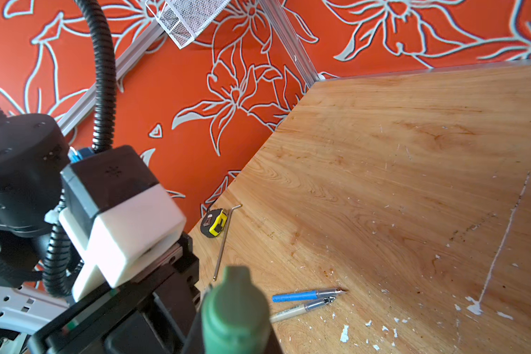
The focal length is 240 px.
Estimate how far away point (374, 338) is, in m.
0.288
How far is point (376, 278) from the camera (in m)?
0.325
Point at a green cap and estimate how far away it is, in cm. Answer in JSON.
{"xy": [234, 329], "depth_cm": 6.2}
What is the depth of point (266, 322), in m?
0.067
